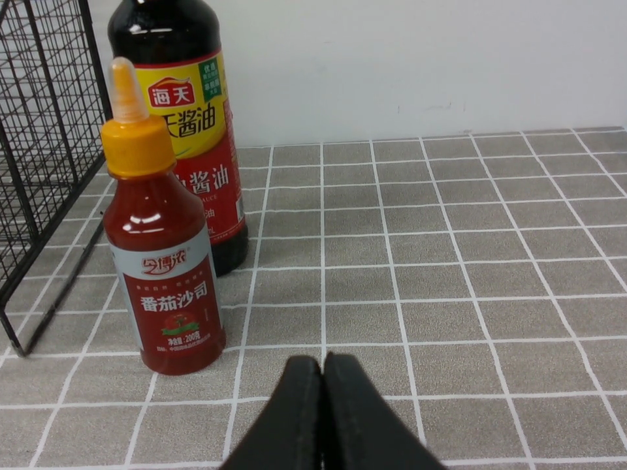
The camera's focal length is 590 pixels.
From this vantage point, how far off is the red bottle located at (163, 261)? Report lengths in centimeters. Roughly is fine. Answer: 29 cm.
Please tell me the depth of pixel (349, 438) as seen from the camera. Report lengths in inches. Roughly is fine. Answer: 3 in.
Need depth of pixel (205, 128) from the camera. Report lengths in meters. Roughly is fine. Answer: 0.36 m.
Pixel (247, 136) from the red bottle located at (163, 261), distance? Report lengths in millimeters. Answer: 337 mm.
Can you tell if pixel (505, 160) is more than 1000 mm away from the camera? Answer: No.
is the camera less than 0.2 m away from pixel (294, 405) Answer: Yes.
